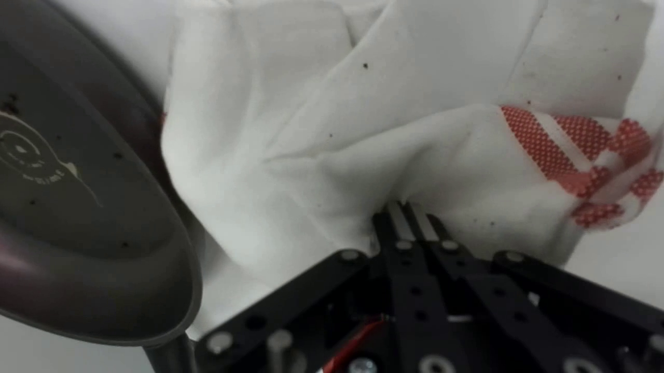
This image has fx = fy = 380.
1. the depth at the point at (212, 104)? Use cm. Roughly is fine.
Roughly 17 centimeters.
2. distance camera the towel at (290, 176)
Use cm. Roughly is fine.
17 centimeters from the camera.
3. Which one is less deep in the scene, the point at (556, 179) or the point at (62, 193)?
The point at (556, 179), by the look of it.
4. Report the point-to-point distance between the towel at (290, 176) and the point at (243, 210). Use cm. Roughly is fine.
That's roughly 3 centimeters.
